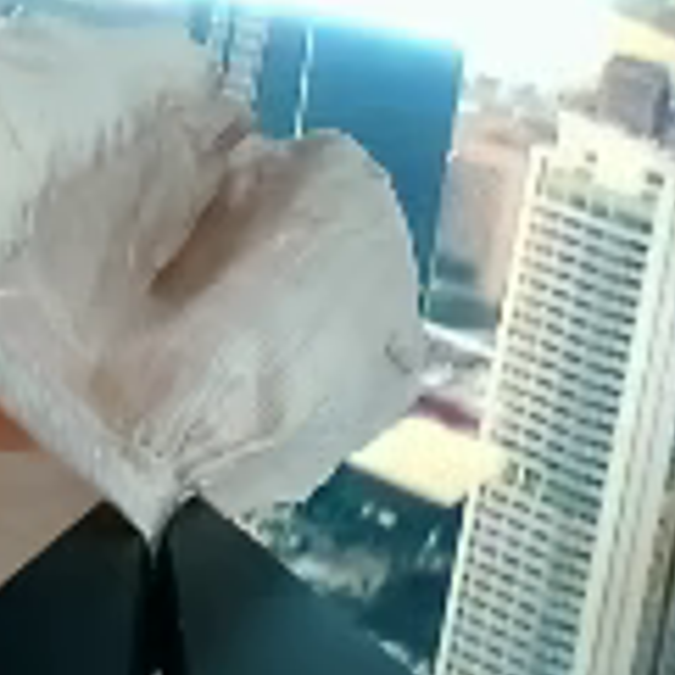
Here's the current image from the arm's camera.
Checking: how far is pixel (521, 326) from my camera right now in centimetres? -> That's 51.8 centimeters.
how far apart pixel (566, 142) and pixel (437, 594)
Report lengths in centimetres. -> Approximately 18.4 centimeters.
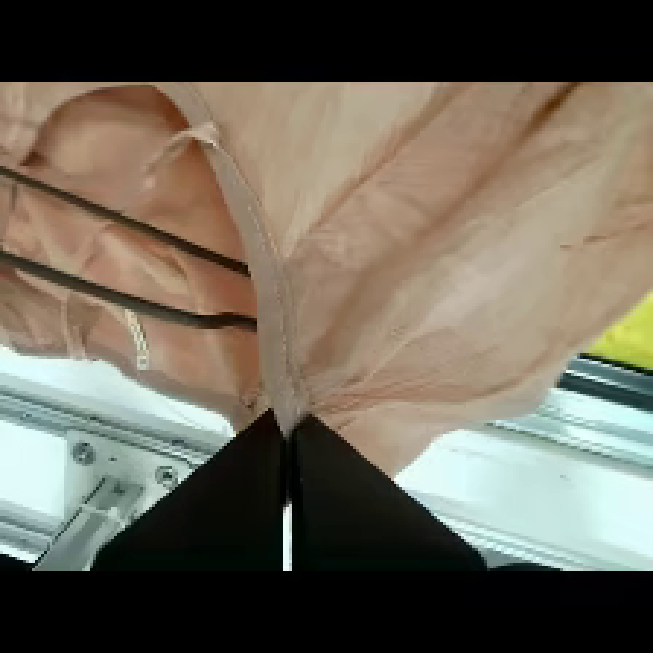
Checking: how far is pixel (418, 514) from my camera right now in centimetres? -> That's 11.1 centimeters.
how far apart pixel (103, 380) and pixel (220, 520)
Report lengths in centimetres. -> Approximately 45.0 centimeters.
